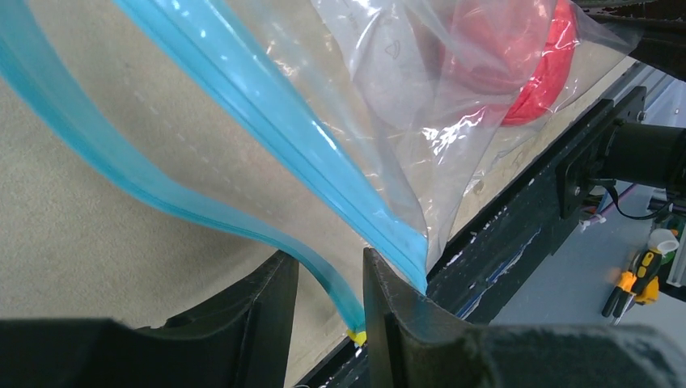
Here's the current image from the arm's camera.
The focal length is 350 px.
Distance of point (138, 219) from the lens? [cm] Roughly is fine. 13
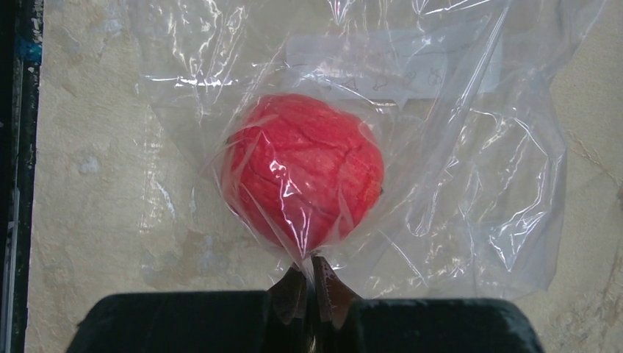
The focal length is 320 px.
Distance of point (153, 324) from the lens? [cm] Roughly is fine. 3
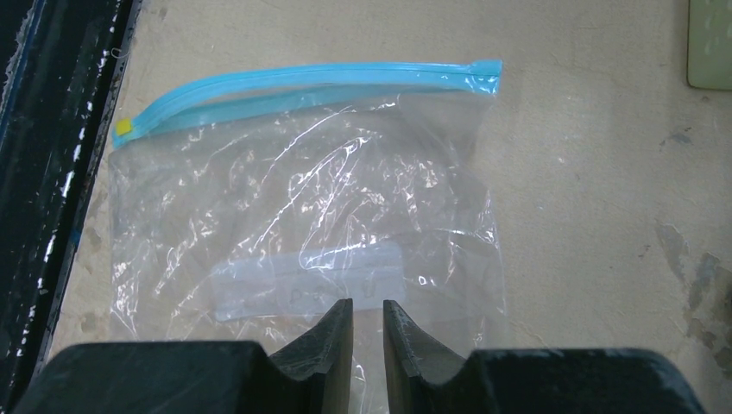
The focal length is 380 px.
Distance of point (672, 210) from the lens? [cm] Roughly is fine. 22
